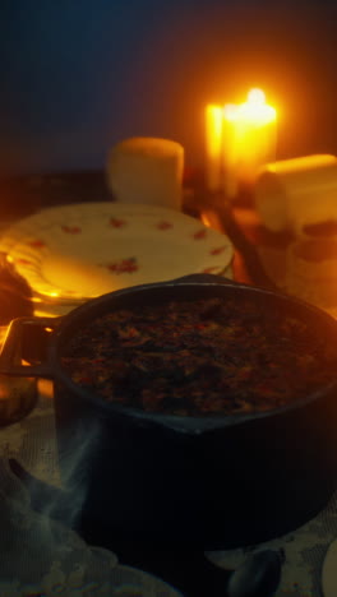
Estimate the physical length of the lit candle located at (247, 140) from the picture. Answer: approximately 13.5 centimeters
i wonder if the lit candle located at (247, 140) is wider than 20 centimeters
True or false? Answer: false
